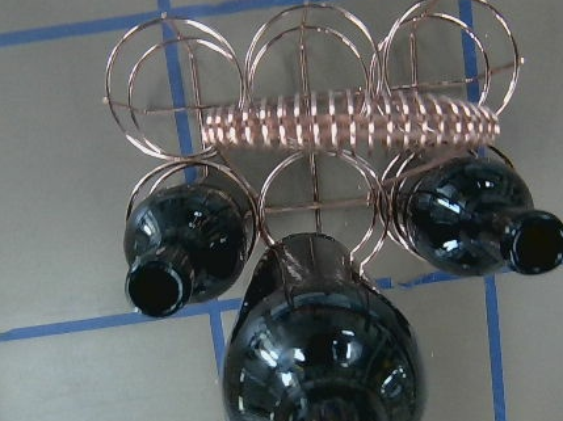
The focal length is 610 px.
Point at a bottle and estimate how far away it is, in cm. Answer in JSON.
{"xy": [469, 217], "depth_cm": 32.4}
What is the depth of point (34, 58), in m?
0.485
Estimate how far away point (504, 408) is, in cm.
54.5
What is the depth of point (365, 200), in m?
0.508
